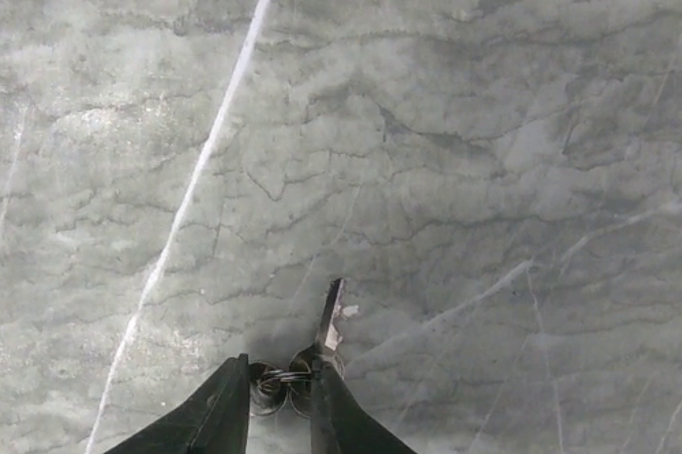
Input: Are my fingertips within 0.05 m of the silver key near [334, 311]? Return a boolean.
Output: true
